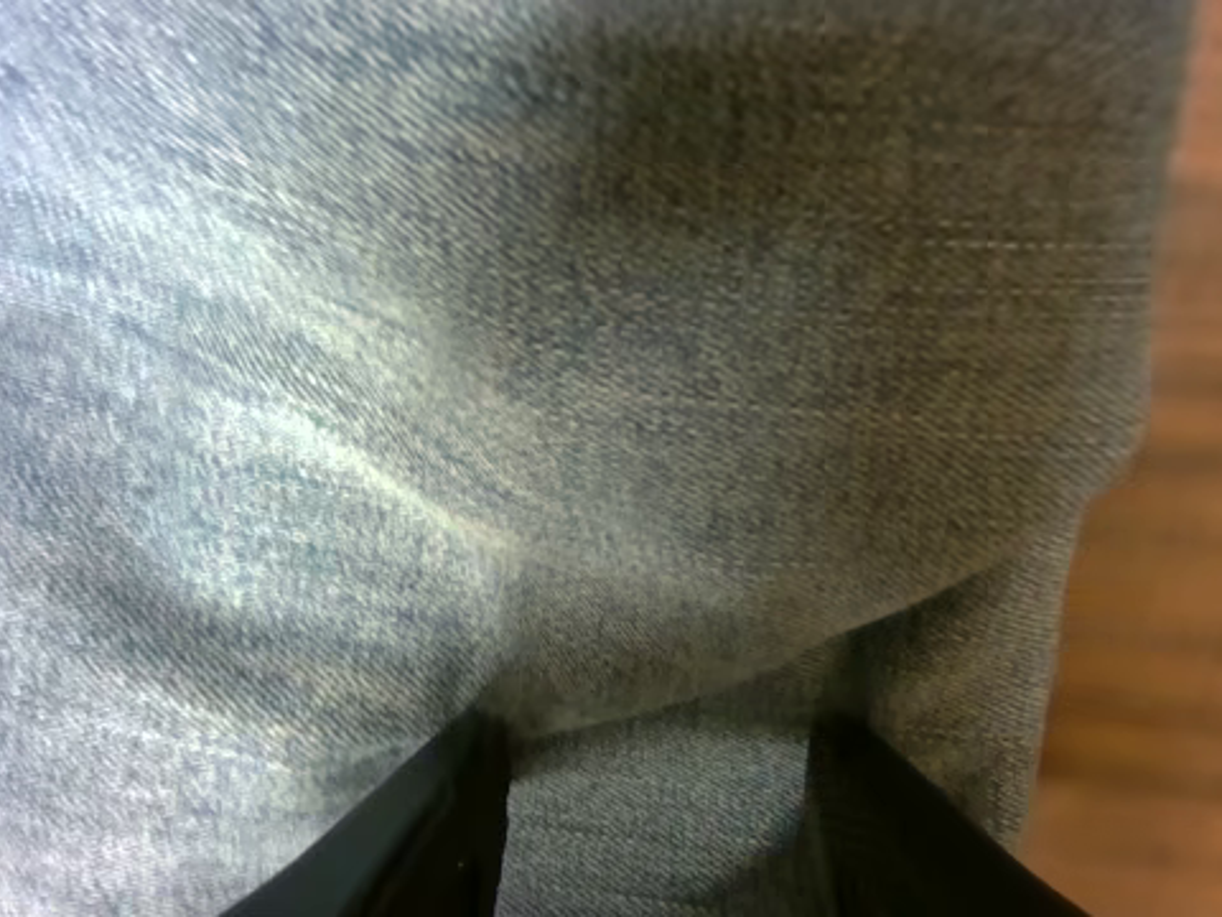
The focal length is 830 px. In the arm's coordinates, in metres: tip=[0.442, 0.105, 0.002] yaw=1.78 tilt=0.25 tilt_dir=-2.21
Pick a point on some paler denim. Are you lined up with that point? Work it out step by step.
Paler denim: pixel (505, 352)
Where the gripper would land: (654, 750)
Error right in the image ≈ -0.016 m
Error up in the image ≈ 0.046 m
Image right, in the arm's axes = (cos(yaw), sin(yaw)) = (cos(1.78), sin(1.78)) = (-0.208, 0.978)
Image up, in the arm's axes = (-sin(yaw), cos(yaw)) = (-0.978, -0.208)
Move = error right × image right + error up × image up = -0.016 × (-0.208, 0.978) + 0.046 × (-0.978, -0.208) = (-0.042, -0.025) m
New position = tip + move = (0.442, 0.105) + (-0.042, -0.025) = (0.400, 0.080) m
Distance to move = √((-0.042)² + (-0.025)²) = 0.049 m
Lined up (within 0.02 m)? 0.049 ≥ 0.02, so no
